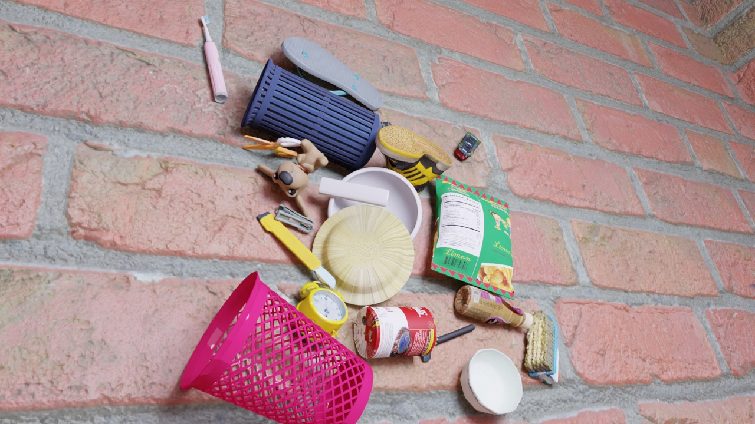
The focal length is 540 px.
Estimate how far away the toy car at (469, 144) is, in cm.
131.9
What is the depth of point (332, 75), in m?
1.194
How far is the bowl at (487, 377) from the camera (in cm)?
98.2
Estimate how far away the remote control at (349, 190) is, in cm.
100.5
